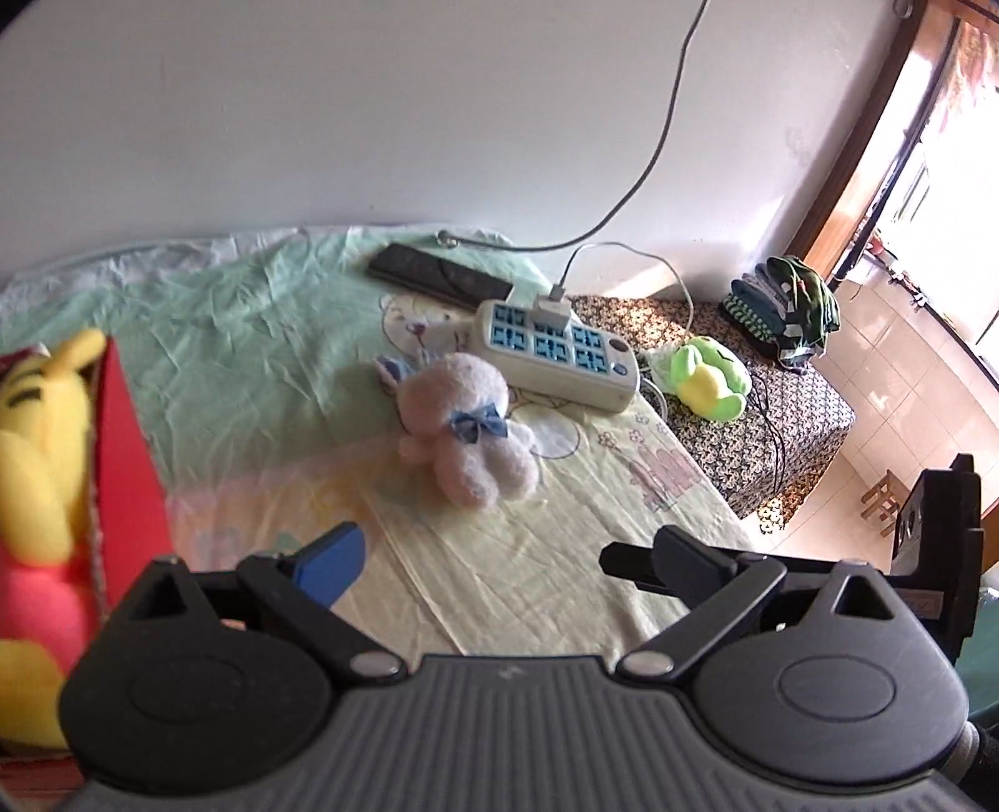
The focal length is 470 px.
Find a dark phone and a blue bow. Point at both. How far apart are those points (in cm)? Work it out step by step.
Dark phone: pixel (437, 275), depth ≈ 51.2 cm
Blue bow: pixel (469, 431), depth ≈ 31.3 cm
Difference in the image plane ≈ 18.0 cm
Depth difference = 51.2 - 31.3 = 19.9 cm
Total distance = √(difference in the image plane² + depth difference²) = √(18.0² + 19.9²) = 26.8 cm
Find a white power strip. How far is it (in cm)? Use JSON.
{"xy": [556, 353], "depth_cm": 42.8}
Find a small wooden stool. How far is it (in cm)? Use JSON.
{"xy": [884, 503], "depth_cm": 178.7}
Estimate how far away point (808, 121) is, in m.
0.76
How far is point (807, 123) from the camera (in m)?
0.76
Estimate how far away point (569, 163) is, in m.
0.64
